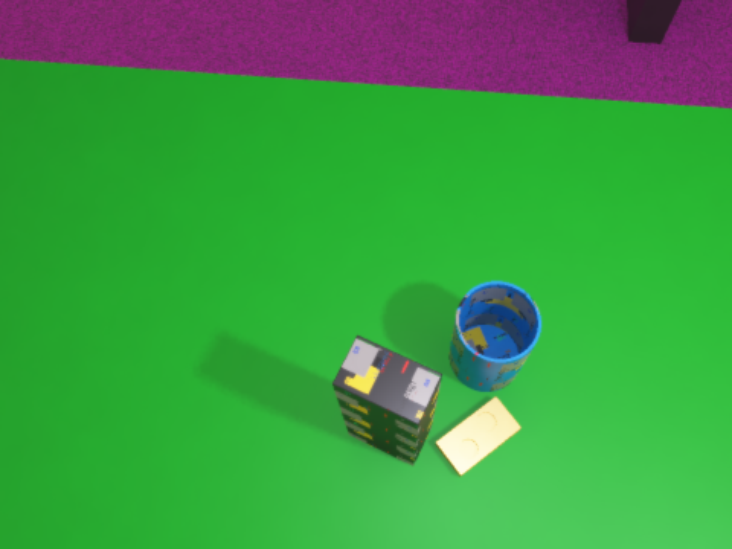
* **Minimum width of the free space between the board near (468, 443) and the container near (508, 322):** 10 mm
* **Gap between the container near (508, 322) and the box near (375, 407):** 66 mm
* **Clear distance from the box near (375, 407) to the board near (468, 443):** 12 mm
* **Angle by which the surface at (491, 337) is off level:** 0 deg
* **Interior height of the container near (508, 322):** 139 mm
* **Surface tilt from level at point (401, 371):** 0 deg
